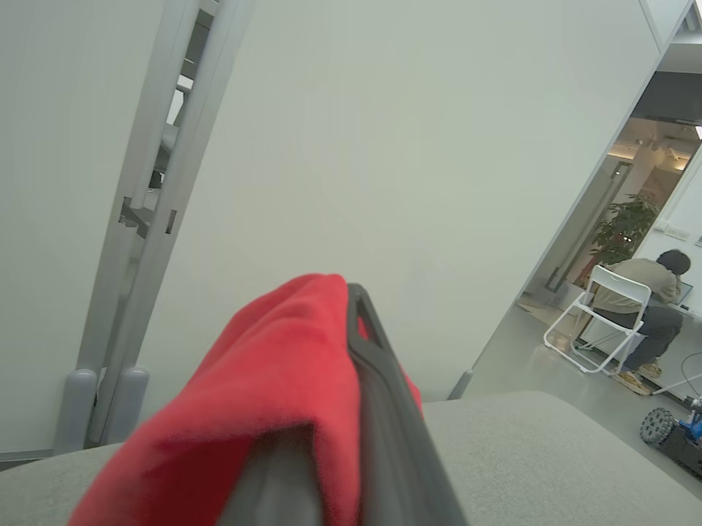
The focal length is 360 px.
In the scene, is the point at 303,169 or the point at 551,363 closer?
the point at 303,169

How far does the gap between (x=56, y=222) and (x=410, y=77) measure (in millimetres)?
540

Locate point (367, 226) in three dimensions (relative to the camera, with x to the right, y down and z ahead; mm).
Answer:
(29, -69, 677)

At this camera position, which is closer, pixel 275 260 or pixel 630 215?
pixel 275 260

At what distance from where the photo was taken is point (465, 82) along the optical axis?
638mm

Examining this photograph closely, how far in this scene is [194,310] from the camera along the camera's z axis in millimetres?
563

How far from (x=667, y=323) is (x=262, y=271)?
2.96 m

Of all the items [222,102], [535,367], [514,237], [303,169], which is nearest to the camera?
[222,102]

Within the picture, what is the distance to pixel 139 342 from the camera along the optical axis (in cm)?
53.5

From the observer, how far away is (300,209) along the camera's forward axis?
1.943ft

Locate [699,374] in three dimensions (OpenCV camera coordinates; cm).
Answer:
(238.6, 76.0, 243.2)

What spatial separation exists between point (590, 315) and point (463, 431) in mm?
2763

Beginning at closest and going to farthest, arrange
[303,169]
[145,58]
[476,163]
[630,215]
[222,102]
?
[145,58] < [222,102] < [303,169] < [476,163] < [630,215]

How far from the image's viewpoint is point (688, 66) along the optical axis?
2.82 metres

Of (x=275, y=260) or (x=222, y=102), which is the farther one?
(x=275, y=260)

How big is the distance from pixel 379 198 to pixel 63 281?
50.7 cm

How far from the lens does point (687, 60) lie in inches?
109.88

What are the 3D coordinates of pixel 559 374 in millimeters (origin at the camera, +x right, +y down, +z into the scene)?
(1335, 715, 2304)

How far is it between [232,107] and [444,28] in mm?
347

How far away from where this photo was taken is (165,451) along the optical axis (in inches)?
2.36

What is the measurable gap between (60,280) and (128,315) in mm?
101

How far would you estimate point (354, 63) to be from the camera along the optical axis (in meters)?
0.53

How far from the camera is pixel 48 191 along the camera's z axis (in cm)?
40.4
